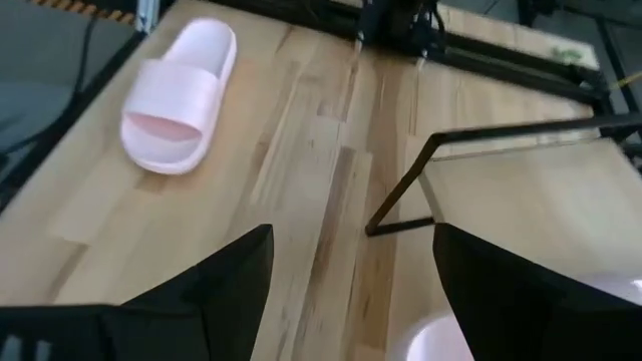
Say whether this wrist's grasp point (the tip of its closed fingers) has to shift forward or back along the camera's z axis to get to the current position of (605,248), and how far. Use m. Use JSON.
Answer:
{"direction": "forward", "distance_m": 0.126}

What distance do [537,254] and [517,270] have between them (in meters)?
0.188

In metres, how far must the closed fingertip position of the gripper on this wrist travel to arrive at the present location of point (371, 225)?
0.247

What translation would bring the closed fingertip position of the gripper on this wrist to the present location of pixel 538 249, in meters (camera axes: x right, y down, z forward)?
(0.137, 0.029, 0.118)

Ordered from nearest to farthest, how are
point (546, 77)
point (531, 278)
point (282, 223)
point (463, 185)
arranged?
point (531, 278)
point (463, 185)
point (282, 223)
point (546, 77)

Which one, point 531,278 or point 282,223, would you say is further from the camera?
point 282,223

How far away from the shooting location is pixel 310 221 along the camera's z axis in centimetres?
37.2

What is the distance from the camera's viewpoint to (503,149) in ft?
0.874

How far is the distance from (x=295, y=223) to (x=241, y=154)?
11.2 centimetres

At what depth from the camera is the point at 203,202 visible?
36.3 centimetres

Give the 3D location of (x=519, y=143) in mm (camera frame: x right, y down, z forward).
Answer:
(167, -33, 283)

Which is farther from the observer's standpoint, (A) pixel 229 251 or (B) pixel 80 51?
(B) pixel 80 51

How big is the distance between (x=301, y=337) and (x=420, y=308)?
0.128m

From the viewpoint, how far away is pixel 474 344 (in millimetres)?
83

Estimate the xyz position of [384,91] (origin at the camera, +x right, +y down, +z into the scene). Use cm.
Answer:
(8.7, -13.8, 49.7)

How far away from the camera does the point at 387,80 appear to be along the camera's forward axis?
1.679 ft

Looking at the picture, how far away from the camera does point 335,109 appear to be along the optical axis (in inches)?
18.27

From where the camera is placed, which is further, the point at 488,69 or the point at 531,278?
the point at 488,69

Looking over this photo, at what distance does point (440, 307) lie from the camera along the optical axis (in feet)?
1.128

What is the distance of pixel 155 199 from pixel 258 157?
123 mm

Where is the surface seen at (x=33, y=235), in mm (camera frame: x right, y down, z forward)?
(-290, 53, 317)

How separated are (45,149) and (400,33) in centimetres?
50.5

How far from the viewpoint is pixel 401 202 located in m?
0.403

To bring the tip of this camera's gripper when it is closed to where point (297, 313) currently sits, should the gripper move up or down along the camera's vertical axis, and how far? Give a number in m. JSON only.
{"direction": "down", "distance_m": 0.111}

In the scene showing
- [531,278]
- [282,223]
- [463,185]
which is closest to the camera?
[531,278]

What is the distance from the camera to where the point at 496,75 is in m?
0.549

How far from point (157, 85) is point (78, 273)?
209mm
